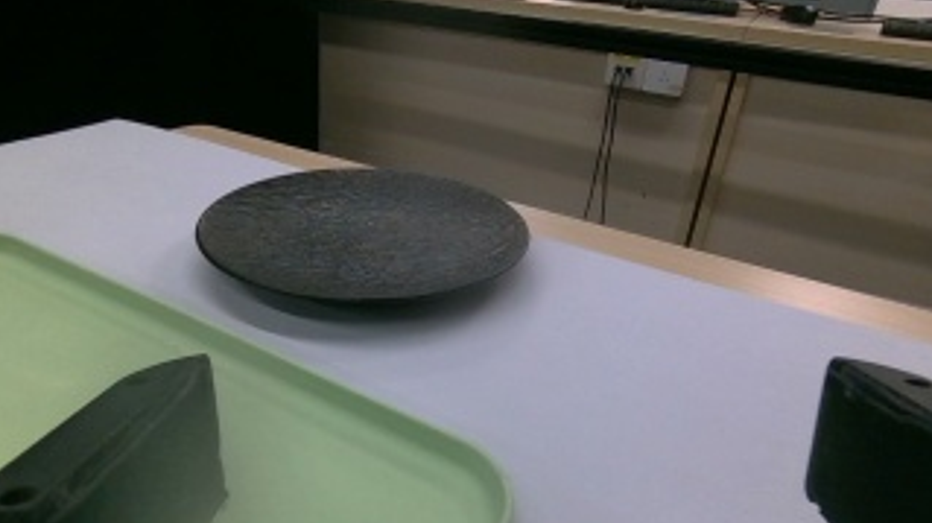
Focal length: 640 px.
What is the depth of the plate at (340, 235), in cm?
39.2
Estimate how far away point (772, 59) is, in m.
1.125
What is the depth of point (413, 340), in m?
0.336
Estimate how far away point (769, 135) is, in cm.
133.9
